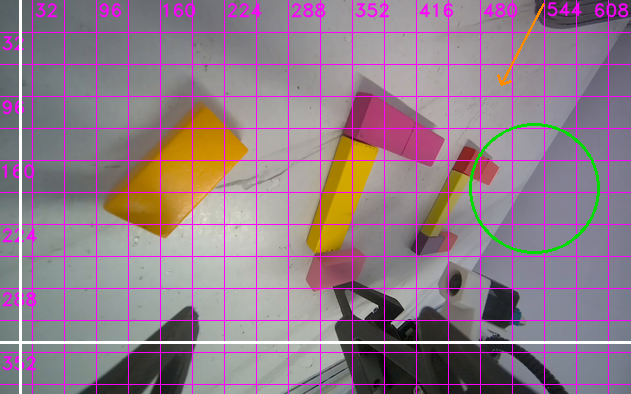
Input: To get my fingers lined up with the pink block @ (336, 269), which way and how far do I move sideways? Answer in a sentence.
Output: It's 2.4cm to the right.
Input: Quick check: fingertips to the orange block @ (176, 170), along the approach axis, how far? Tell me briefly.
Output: Looks like 3.2cm.
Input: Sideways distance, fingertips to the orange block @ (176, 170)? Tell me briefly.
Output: 6.1cm to the left or so.
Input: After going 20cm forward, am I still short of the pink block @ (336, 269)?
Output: No.
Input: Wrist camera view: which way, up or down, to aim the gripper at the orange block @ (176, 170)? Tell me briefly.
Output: In the picture, up.
